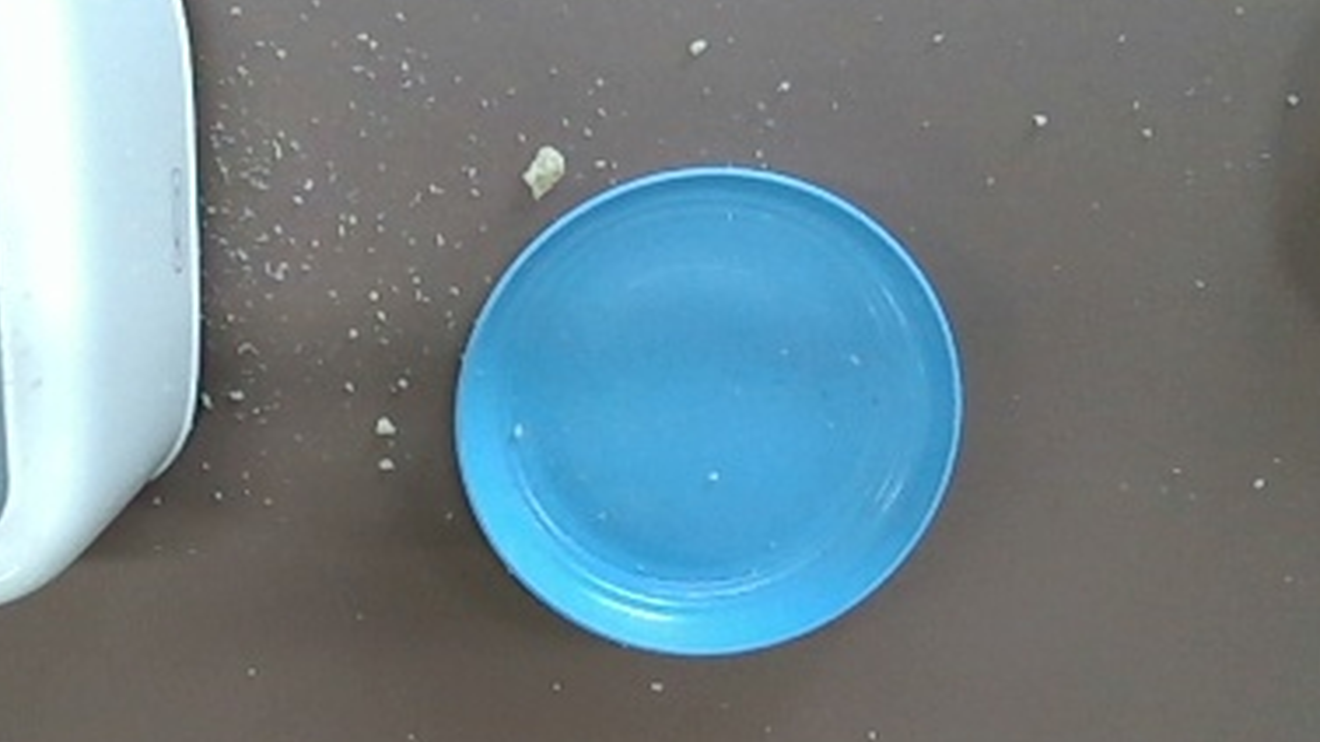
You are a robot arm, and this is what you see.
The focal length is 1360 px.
1. What depth would a depth sensor at the camera report for the blue plate?
~0.548 m.
2. Can I get the width of the blue plate?
~0.195 m.
